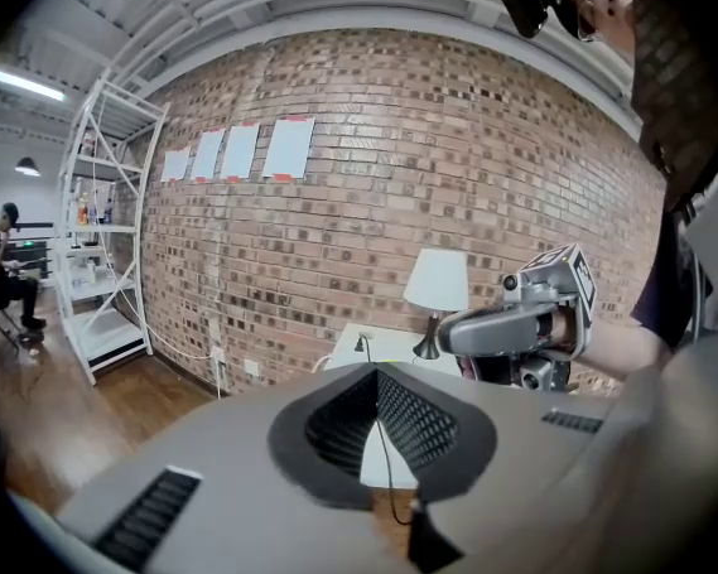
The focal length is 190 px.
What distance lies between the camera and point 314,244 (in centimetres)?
77.4

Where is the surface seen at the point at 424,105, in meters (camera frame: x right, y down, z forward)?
(0.277, -0.787, 0.584)

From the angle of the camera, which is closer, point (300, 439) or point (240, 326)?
point (300, 439)

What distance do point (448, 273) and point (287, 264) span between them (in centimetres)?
64.8

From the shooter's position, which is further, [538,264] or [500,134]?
[500,134]

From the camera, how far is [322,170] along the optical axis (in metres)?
0.707

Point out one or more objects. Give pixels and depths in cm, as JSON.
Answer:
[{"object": "lamp", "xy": [437, 280], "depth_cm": 51.0}]

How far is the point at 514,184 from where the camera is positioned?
0.603 meters

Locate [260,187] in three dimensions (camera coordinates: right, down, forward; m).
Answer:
(-0.459, -0.447, 0.755)

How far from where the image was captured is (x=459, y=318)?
0.141 m

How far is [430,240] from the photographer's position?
0.709 metres

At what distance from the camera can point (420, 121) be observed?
1.989 ft

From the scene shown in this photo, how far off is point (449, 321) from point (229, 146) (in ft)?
3.964

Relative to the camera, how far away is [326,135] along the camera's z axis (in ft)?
2.203

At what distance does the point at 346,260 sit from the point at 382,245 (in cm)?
16.1

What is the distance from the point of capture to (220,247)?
84.1 cm

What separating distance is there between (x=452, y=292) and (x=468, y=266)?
297 millimetres

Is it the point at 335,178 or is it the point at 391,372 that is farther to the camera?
the point at 335,178
